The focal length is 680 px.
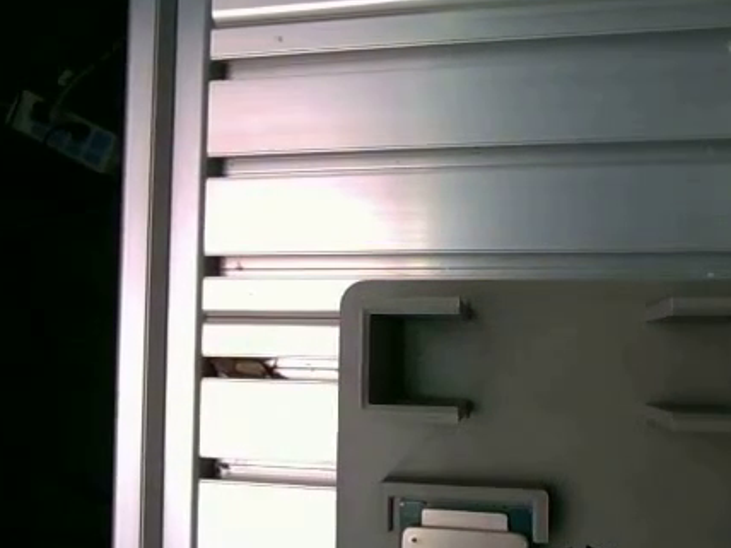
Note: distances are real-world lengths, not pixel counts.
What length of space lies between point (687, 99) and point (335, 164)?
0.409ft

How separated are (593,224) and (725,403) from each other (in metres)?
0.072

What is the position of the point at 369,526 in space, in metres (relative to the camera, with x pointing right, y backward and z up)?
(0.001, -0.229, -0.087)

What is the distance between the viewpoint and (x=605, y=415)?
21.8 centimetres

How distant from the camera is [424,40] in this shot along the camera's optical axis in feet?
0.834

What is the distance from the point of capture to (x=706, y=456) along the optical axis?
0.210 meters

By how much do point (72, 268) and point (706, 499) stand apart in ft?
4.011

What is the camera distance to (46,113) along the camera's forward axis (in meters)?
1.286

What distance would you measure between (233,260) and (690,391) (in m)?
0.169

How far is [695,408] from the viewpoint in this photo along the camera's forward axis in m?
0.204

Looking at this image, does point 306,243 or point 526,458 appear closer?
point 526,458

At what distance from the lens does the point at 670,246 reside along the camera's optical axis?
0.743 ft

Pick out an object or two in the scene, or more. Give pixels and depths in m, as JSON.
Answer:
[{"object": "grey tray", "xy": [607, 412], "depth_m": 0.218}]

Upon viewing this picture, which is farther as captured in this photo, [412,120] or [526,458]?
[412,120]

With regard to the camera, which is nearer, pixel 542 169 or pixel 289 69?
pixel 542 169

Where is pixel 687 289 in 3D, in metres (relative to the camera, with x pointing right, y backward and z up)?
(0.105, -0.218, -0.005)

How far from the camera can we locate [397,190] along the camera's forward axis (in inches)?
9.85

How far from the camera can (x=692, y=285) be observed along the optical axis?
0.219 metres
